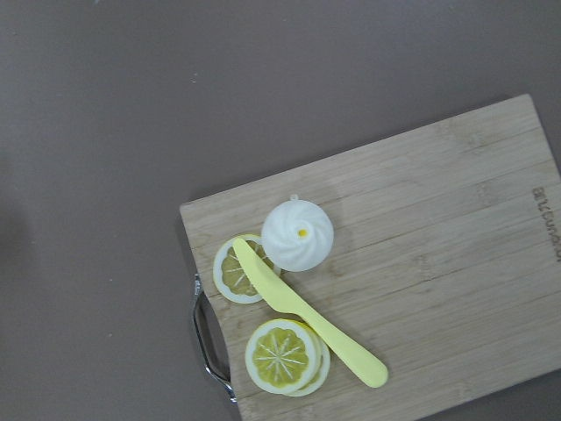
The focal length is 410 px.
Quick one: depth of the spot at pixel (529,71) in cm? about 38.6 cm
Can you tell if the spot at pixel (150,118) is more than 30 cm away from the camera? yes
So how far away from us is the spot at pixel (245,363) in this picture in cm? about 33.4 cm
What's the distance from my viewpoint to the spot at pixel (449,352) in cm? about 35.2 cm
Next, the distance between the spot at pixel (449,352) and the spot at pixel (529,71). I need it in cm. about 27.2 cm
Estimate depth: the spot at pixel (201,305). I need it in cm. about 36.7 cm
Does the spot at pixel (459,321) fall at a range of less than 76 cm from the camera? yes
